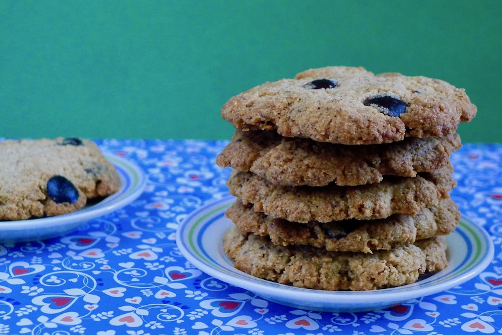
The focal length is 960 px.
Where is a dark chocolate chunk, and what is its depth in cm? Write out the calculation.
Location: (387, 105)
Opposite edges: (365, 100), (405, 109)
Size in the image = √((405 − 365)² + (109 − 100)²) = 41 px
Actual size ≈ 1.8 cm
Depth = focal length × actual size / size in the image = 960 × 1.8 / 41 = 42.1 cm
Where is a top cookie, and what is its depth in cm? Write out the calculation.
Location: (351, 107)
Opposite edges: (222, 107), (476, 109)
Size in the image = √((476 − 222)² + (109 − 107)²) = 254 px
Actual size ≈ 11.2 cm
Depth = focal length × actual size / size in the image = 960 × 11.2 / 254 = 42.3 cm
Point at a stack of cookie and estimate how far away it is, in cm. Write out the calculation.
Location: (343, 178)
Opposite edges: (224, 236), (476, 111)
Size in the image = √((476 − 224)² + (236 − 111)²) = 281 px
Actual size ≈ 12.5 cm
Depth = focal length × actual size / size in the image = 960 × 12.5 / 281 = 42.7 cm
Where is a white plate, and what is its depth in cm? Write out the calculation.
Location: (222, 268)
Opposite edges: (181, 250), (481, 271)
Size in the image = √((481 − 181)² + (271 − 250)²) = 301 px
Actual size ≈ 13.7 cm
Depth = focal length × actual size / size in the image = 960 × 13.7 / 301 = 43.7 cm
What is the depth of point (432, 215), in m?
0.45
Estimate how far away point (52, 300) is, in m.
0.44
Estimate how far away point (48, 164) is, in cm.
52.9
